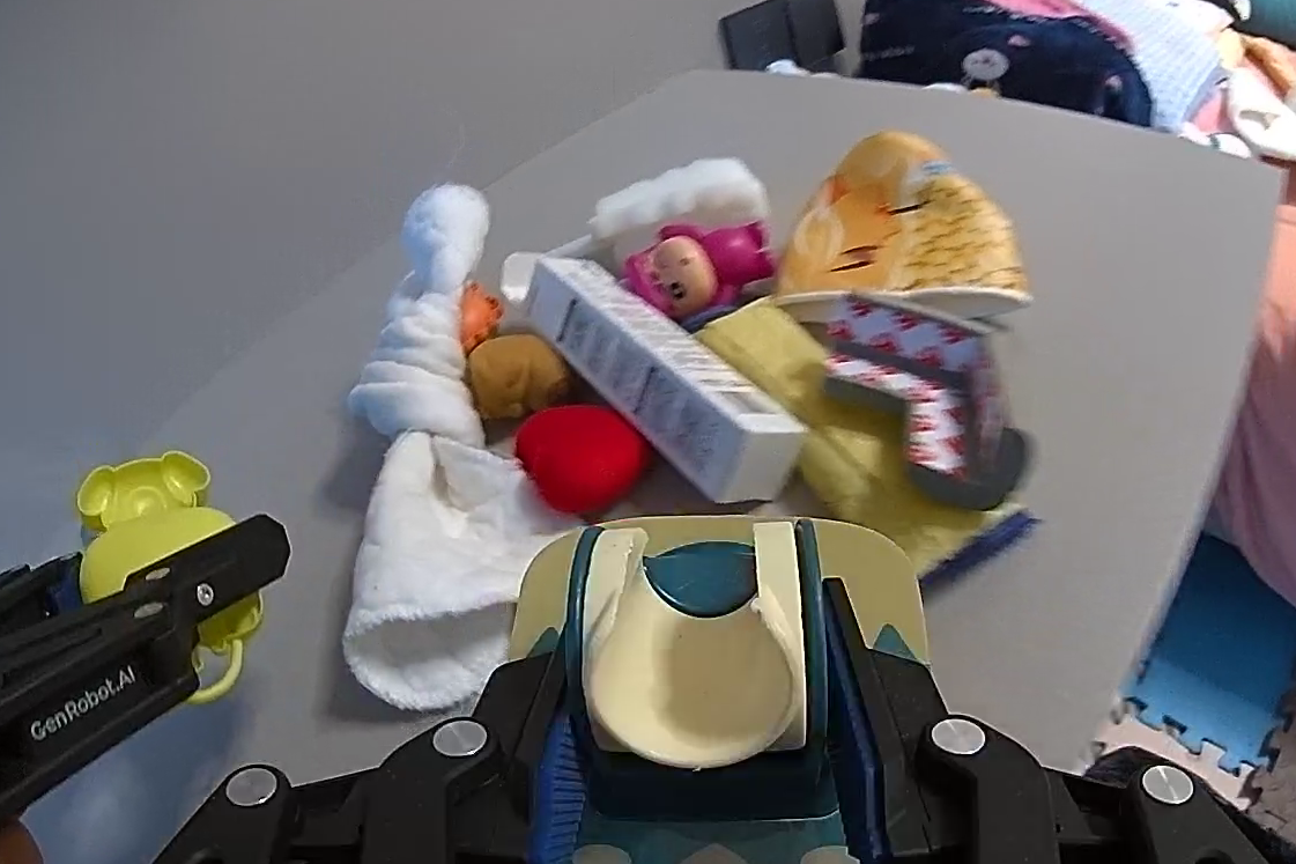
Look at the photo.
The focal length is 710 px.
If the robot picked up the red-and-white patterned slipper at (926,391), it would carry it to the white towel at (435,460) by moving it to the left in the frame.
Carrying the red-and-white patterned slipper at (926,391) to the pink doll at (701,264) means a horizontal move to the left in the frame.
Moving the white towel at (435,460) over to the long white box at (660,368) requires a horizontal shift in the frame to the right.
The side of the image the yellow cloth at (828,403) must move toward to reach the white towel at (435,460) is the left.
